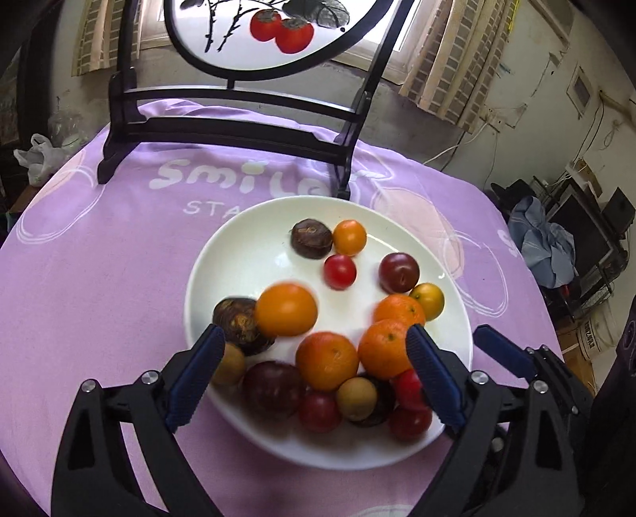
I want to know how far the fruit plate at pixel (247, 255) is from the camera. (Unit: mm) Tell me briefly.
Its depth is about 212 mm.

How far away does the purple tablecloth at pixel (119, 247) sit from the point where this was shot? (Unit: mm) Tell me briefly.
Approximately 183 mm.

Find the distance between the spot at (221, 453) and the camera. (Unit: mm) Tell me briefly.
That's 119 mm.

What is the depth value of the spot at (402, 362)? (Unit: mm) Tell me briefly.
Approximately 144 mm.

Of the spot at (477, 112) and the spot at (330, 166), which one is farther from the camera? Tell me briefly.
The spot at (477, 112).

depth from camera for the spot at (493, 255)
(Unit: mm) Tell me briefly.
341 mm.

